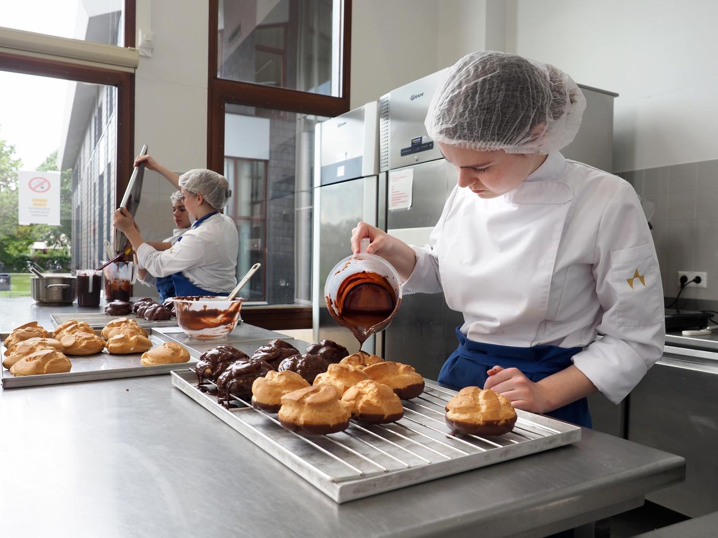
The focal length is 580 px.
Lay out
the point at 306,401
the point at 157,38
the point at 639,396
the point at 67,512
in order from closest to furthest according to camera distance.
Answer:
the point at 67,512
the point at 306,401
the point at 639,396
the point at 157,38

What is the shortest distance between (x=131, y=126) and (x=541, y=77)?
361 cm

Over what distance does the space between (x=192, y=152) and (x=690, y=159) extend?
337cm

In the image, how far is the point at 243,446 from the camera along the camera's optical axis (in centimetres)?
95

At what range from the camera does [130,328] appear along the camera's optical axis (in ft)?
6.03

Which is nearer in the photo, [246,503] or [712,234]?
[246,503]

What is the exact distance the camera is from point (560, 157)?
1538mm

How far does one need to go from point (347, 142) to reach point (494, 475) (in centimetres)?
360

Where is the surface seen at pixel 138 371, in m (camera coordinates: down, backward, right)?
(0.26, -1.48, -0.57)

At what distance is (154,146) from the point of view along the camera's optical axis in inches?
171

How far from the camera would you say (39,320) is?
256 cm

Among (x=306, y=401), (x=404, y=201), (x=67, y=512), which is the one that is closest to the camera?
(x=67, y=512)

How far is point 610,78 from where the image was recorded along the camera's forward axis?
3728mm

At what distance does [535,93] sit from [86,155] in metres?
3.85

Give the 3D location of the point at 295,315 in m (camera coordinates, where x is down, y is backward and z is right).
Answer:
(0.40, -4.92, -0.54)

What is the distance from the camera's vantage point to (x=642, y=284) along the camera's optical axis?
1.37 metres

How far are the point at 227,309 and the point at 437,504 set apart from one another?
4.48ft

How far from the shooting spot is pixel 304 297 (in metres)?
4.99

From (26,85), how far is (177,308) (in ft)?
9.96

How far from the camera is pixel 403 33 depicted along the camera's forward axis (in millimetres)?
5265

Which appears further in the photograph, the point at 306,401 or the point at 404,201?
the point at 404,201

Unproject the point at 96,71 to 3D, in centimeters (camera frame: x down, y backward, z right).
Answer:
(-143, -414, -189)

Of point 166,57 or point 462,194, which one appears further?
point 166,57
